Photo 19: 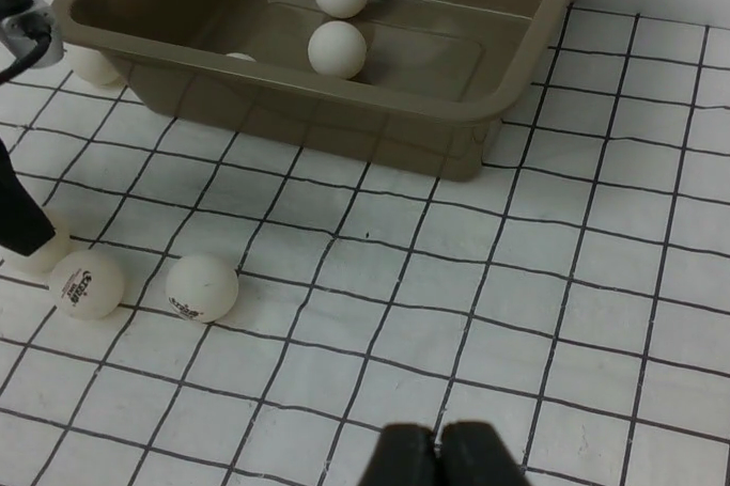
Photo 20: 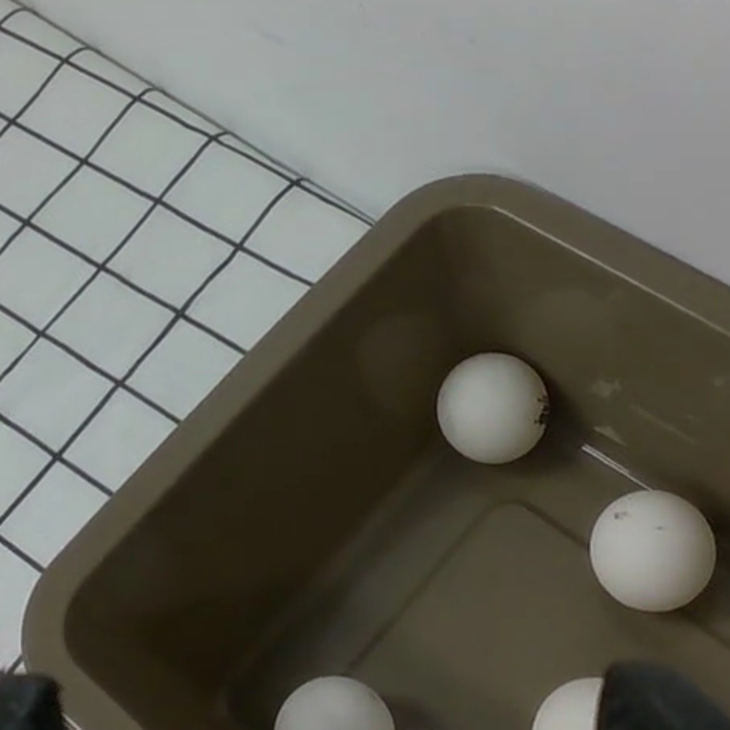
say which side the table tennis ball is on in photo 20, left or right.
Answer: right
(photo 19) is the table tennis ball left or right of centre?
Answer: left
